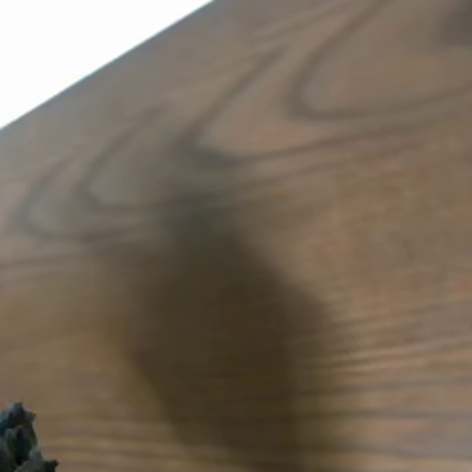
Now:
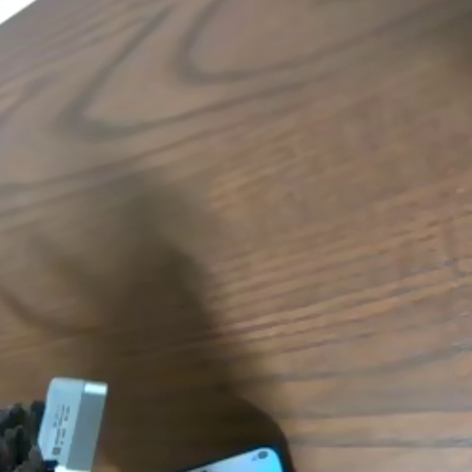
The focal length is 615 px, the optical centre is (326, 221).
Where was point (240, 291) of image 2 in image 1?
[340, 324]
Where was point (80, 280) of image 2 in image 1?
[183, 300]
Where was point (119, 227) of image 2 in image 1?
[224, 252]
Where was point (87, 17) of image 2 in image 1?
[205, 52]
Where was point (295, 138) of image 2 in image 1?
[403, 179]
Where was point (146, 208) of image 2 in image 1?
[251, 236]
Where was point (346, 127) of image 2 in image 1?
[455, 171]
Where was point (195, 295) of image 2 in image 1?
[295, 324]
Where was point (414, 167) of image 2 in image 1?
out of view
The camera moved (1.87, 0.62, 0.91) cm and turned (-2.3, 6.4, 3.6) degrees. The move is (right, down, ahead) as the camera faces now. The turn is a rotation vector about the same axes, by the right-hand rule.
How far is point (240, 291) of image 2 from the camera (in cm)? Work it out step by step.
Match in image 1: (340, 324)
Lens distortion: small
Corrected for the turn = (340, 324) rotated by (2.3, -6.4, -3.6) degrees = (277, 300)
Parallax in x = 277 - 240 = 37 px
Pixels from centre = 277 - 326 = -49 px
Depth = (focal length · move right - pixels from centre · move ahead) / parallax = (615 · 1.87 - (-49) · 0.91) / 37 = (1150.05 - (-44.59)) / 37 = 1194.64 / 37 = 32.3 cm
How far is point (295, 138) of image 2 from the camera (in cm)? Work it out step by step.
Match in image 1: (403, 179)
Lens distortion: small
Corrected for the turn = (403, 179) rotated by (2.3, -6.4, -3.6) degrees = (331, 152)
Parallax in x = 331 - 295 = 36 px
Pixels from centre = 331 - 326 = 5 px
Depth = (focal length · move right - pixels from centre · move ahead) / parallax = (615 · 1.87 - 5 · 0.91) / 36 = (1150.05 - 4.55) / 36 = 1145.5 / 36 = 31.8 cm
